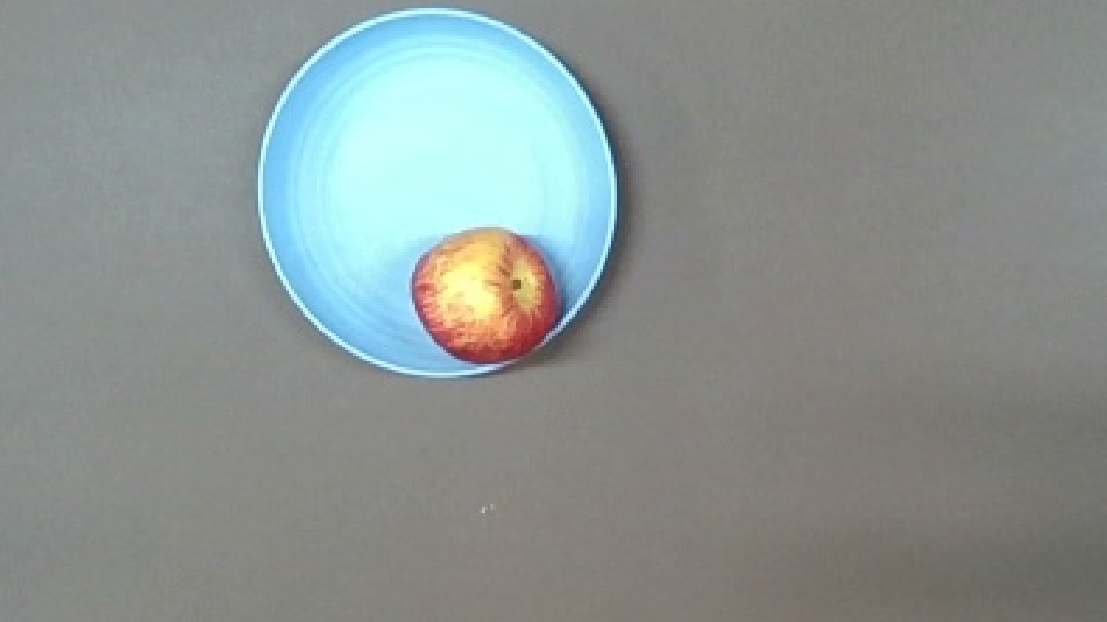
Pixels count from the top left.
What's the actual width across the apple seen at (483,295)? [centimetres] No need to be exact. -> 7
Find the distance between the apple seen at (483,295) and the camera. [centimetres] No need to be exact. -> 57
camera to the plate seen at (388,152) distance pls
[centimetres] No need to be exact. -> 61
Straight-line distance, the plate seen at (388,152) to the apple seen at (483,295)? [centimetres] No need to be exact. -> 11
